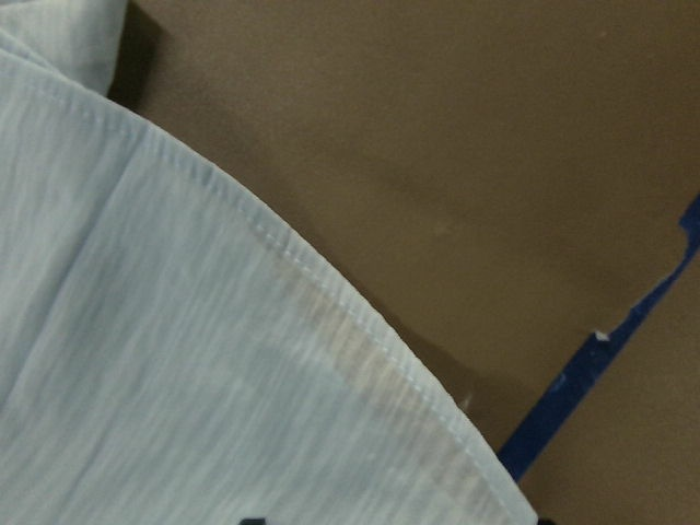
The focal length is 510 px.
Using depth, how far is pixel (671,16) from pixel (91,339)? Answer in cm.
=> 20.1 cm
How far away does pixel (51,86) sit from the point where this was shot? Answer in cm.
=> 15.0 cm
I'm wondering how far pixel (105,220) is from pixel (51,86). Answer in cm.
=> 4.2 cm
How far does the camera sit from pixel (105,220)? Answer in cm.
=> 15.4 cm
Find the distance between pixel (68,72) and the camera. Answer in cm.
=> 14.9 cm
